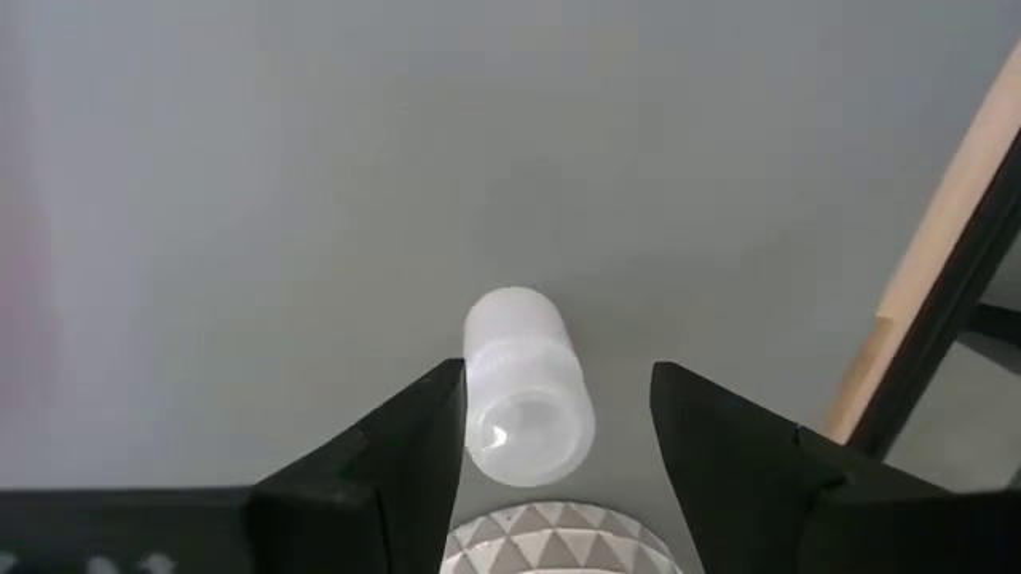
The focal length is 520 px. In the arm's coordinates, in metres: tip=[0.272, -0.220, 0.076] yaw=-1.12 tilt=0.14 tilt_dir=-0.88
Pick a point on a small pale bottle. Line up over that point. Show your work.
Small pale bottle: pixel (519, 391)
Spot straight below the gripper: (540, 334)
Gap right in the image ≈ -0.008 m
Gap up in the image ≈ -0.007 m
Image right, in the arm's axes = (cos(yaw), sin(yaw)) = (cos(-1.12), sin(-1.12)) = (0.436, -0.900)
Image up, in the arm's axes = (-sin(yaw), cos(yaw)) = (0.900, 0.436)
Move = gap right × image right + gap up × image up = -0.008 × (0.436, -0.900) + (-0.007) × (0.900, 0.436) = (-0.010, 0.004) m
Target = tip + move = (0.272, -0.220) + (-0.010, 0.004) = (0.262, -0.216) m
Length of the move = √((-0.010)² + 0.004²) = 0.011 m
Lined up to begin with (within 0.02 m)? 0.011 < 0.02, so yes
